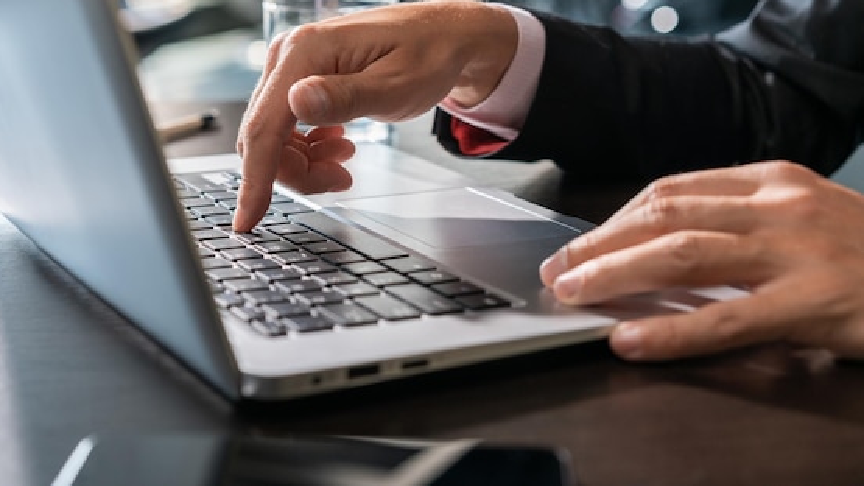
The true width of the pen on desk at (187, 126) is 1.2 centimetres.
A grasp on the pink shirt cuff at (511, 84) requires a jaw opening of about 6.5 centimetres.
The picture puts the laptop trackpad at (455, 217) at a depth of 92.0 centimetres.
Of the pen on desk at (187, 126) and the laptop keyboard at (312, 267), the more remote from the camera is the pen on desk.
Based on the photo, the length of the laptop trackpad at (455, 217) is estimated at 10.7 centimetres.
